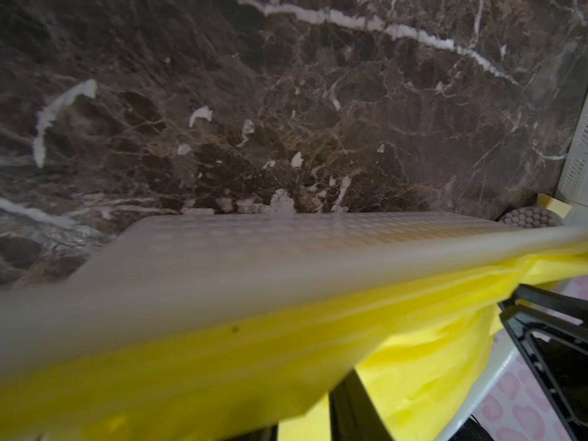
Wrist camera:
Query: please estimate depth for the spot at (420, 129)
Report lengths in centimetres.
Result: 19.6 centimetres.
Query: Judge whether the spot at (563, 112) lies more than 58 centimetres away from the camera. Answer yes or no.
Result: No.
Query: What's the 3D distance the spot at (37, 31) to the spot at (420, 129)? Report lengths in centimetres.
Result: 22.2 centimetres.
